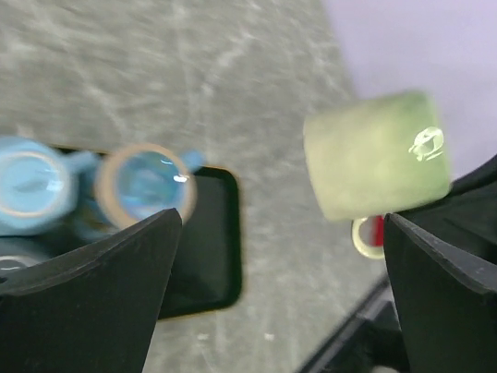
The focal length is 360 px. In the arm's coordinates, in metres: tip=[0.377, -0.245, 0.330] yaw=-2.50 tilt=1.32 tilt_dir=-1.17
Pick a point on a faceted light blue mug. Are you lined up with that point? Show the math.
Faceted light blue mug: pixel (39, 177)
Where the gripper would land if lowered vertically: (79, 266)
Gap right in the picture ~ -0.066 m
Gap up in the picture ~ 0.049 m
Picture right, in the arm's axes = (cos(yaw), sin(yaw)) = (cos(-2.50), sin(-2.50)) = (-0.801, -0.598)
Picture up, in the arm's axes = (-sin(yaw), cos(yaw)) = (0.598, -0.801)
Move = gap right * picture right + gap up * picture up = -0.066 * (-0.801, -0.598) + 0.049 * (0.598, -0.801) = (0.082, 0.000) m
New position = tip + move = (0.377, -0.245) + (0.082, 0.000) = (0.459, -0.245) m
Distance to move = sqrt(0.082**2 + 0.000**2) = 0.082 m
Lined up (within 0.02 m)? 0.082 >= 0.02, so no
